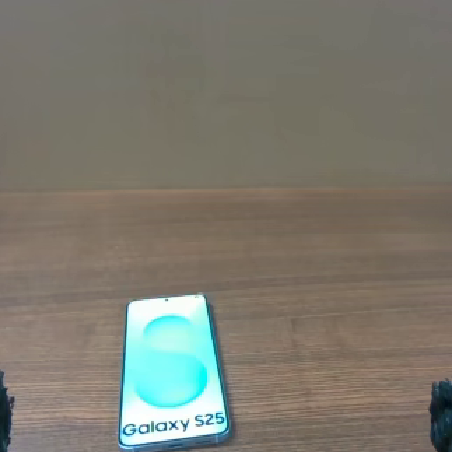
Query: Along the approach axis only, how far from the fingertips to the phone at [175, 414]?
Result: 13.9 cm
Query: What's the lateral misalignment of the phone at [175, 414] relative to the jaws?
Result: left 3.4 cm
